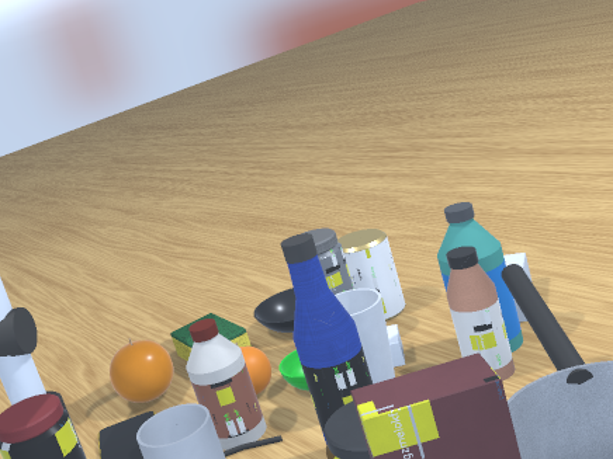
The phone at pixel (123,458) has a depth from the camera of 88.7 cm.
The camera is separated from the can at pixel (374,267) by 104.4 cm.
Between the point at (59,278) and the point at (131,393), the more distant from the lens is the point at (59,278).
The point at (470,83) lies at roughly 253.1 cm from the camera.
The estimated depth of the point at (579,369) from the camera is 66.6 cm.
